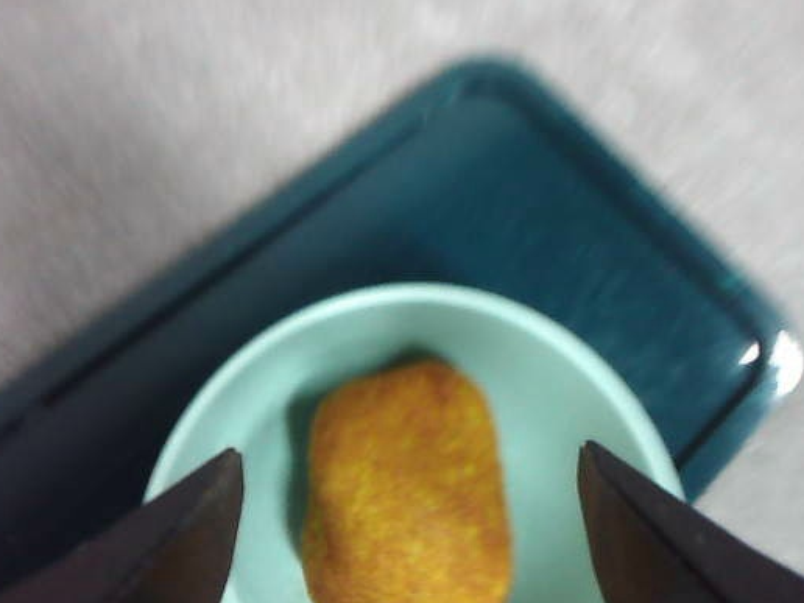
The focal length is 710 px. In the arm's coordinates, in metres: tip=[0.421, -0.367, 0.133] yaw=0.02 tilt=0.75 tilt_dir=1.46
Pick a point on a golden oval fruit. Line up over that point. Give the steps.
Golden oval fruit: at (405, 507)
Going straight down, the gripper lands at: (395, 497)
Gap right in the image ≈ 0.002 m
Gap up in the image ≈ -0.002 m
Image right, in the arm's axes = (cos(yaw), sin(yaw)) = (cos(0.02), sin(0.02)) = (1.000, 0.020)
Image up, in the arm's axes = (-sin(yaw), cos(yaw)) = (-0.020, 1.000)
Move = gap right × image right + gap up × image up = 0.002 × (1.000, 0.020) + (-0.002) × (-0.020, 1.000) = (0.002, -0.002) m
New position = tip + move = (0.421, -0.367) + (0.002, -0.002) = (0.423, -0.369) m
Distance to move = √(0.002² + (-0.002)²) = 0.003 m
Lined up already (within 0.02 m)? 0.003 < 0.02, so yes
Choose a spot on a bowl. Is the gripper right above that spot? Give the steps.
Bowl: at (558, 373)
Going straight down, the gripper lands at: (395, 497)
Gap right in the image ≈ 0.043 m
Gap up in the image ≈ 0.031 m
Image right, in the arm's axes = (cos(yaw), sin(yaw)) = (cos(0.02), sin(0.02)) = (1.000, 0.020)
Image up, in the arm's axes = (-sin(yaw), cos(yaw)) = (-0.020, 1.000)
Move = gap right × image right + gap up × image up = 0.043 × (1.000, 0.020) + 0.031 × (-0.020, 1.000) = (0.042, 0.032) m
New position = tip + move = (0.421, -0.367) + (0.042, 0.032) = (0.463, -0.335) m
Distance to move = √(0.042² + 0.032²) = 0.053 m
Lined up (within 0.02 m)? 0.053 ≥ 0.02, so no
